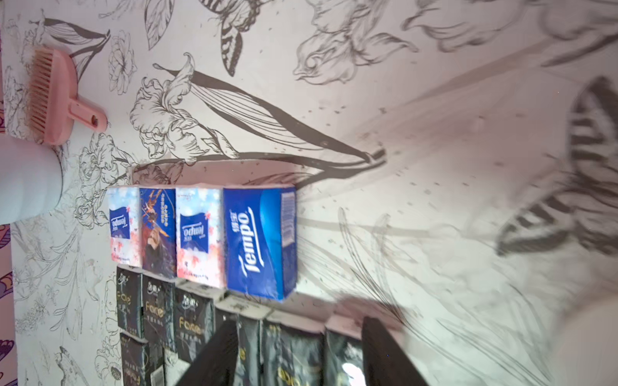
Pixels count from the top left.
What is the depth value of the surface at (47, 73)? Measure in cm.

roughly 34.4 cm

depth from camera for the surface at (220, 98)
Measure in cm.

roughly 22.6 cm

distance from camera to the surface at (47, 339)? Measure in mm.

roughly 403 mm

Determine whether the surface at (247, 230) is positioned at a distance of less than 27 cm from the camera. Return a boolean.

true

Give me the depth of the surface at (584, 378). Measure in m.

roughly 0.136 m

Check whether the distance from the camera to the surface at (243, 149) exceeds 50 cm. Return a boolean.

false

